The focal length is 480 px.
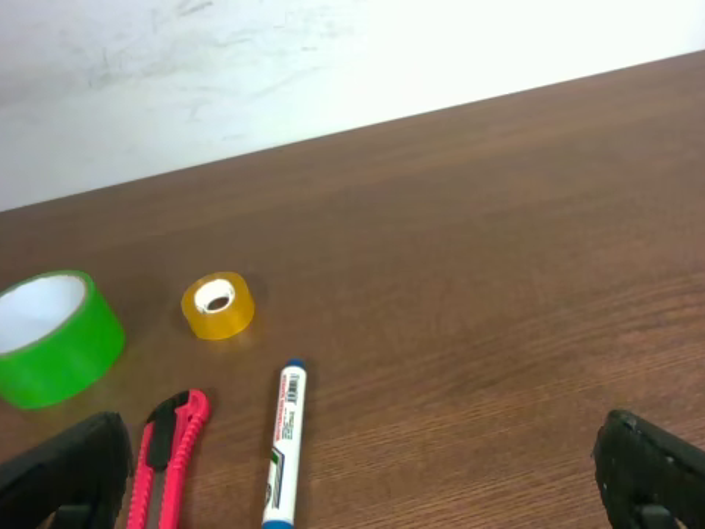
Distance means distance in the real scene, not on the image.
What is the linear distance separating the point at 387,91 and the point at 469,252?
302 mm

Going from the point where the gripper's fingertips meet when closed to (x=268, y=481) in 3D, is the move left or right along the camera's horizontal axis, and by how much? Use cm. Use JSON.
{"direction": "left", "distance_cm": 4.7}

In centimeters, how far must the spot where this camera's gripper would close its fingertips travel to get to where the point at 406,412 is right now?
18.9

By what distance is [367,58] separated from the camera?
1.859ft

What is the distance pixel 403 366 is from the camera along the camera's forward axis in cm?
30.1

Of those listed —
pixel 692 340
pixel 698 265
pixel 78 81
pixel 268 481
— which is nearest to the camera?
pixel 268 481

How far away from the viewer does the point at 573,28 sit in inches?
23.16

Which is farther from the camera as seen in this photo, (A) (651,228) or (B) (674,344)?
(A) (651,228)

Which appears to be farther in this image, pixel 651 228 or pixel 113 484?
pixel 651 228

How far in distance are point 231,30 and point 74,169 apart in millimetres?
255

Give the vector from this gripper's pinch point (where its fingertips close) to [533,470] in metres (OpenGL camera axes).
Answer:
(0.089, -0.070, -0.141)

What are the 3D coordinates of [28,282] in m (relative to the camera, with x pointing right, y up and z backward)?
(-0.241, -0.014, -0.360)

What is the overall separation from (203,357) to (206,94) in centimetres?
35.1

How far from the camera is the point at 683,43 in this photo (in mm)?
628

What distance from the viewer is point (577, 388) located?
0.877ft

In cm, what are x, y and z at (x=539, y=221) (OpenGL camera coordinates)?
(15.8, 3.7, -39.7)

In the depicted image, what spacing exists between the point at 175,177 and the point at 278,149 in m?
0.130

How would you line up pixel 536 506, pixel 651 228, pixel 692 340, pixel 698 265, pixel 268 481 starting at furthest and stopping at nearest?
pixel 651 228, pixel 698 265, pixel 692 340, pixel 268 481, pixel 536 506

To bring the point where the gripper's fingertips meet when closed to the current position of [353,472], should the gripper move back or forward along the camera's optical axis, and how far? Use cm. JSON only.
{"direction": "forward", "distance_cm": 15.7}

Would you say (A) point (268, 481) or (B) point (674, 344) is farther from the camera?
(B) point (674, 344)

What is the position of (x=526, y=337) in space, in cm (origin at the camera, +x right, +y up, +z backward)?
(11.2, -4.7, -30.2)

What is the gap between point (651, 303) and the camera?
30.6 centimetres

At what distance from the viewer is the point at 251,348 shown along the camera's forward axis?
1.106 feet

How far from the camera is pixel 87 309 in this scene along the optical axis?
326 mm

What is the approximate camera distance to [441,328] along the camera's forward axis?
1.056ft

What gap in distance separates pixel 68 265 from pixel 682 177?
1.894 feet

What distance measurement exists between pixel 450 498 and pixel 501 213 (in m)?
0.255
